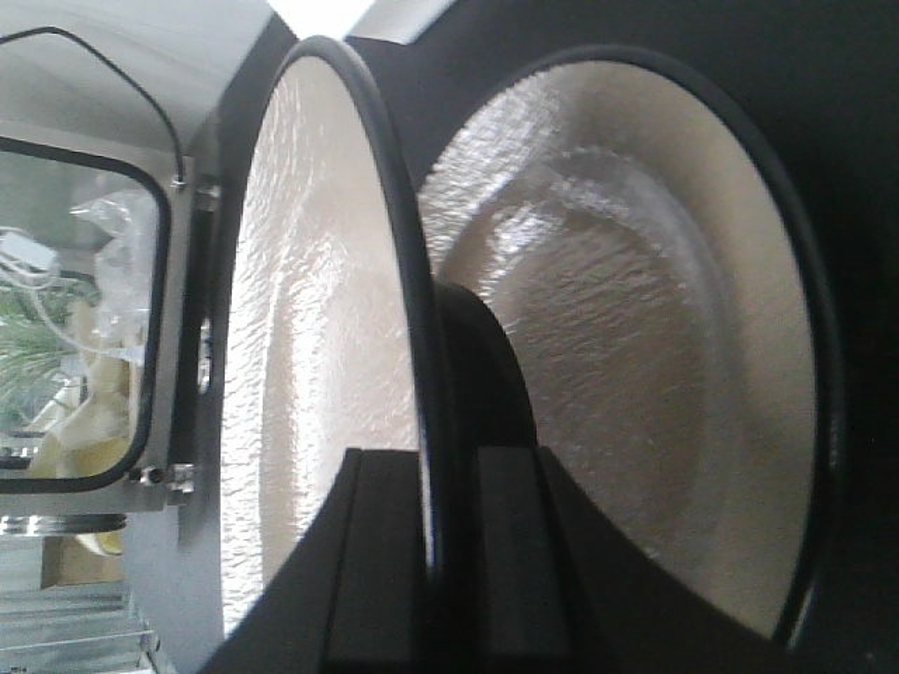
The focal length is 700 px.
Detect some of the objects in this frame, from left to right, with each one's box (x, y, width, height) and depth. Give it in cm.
- beige speckled plate: [221, 55, 199, 575], 23.9 cm
- beige speckled plate: [420, 60, 396, 575], 21.3 cm

